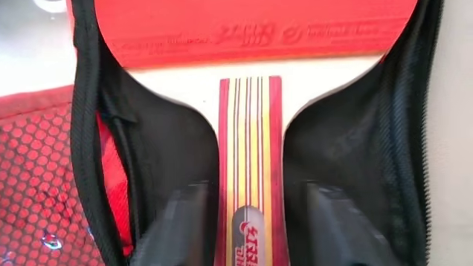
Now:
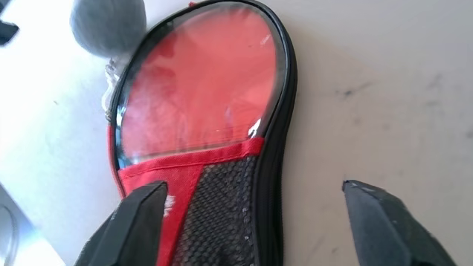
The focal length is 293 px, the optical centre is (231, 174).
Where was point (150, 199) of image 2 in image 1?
on the gripper
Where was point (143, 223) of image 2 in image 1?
on the gripper
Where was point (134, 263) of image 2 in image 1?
on the gripper
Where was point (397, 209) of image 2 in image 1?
on the gripper
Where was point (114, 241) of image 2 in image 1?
on the gripper
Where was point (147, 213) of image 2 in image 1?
on the gripper
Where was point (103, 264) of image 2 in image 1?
on the gripper
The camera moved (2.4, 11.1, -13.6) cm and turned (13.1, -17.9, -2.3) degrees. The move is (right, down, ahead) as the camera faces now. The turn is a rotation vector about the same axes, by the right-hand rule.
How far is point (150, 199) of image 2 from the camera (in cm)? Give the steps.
Match in image 1: it moves with the camera, so can't triangulate
Estimated depth ≈ 9.9 cm
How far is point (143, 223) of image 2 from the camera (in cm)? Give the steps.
Match in image 1: it moves with the camera, so can't triangulate
Estimated depth ≈ 9.1 cm
